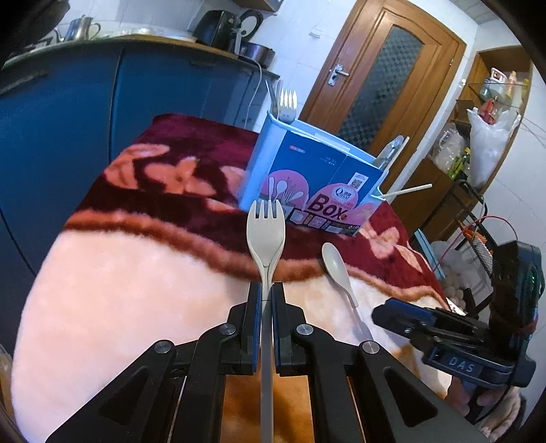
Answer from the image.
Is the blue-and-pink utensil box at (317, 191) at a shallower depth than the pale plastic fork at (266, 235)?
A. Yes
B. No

B

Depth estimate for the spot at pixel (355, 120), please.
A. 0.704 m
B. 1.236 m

B

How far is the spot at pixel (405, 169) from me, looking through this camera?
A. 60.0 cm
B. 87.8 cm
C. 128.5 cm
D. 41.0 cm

C

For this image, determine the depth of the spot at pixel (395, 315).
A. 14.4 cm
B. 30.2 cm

A

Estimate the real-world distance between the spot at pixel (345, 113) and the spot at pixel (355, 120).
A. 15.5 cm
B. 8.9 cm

B

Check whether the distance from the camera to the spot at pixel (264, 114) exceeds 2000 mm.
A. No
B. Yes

A

